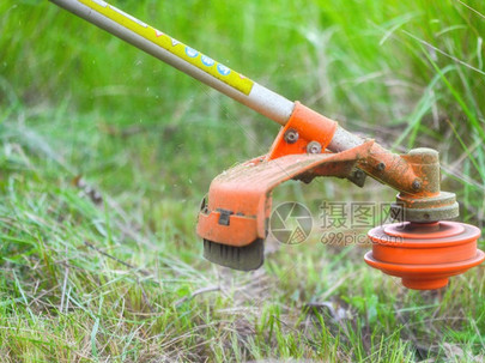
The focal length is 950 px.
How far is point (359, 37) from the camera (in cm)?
150.0
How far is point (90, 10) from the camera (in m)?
0.982
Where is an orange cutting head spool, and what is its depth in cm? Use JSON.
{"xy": [424, 252], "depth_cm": 100.1}
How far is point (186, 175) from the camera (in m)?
1.491
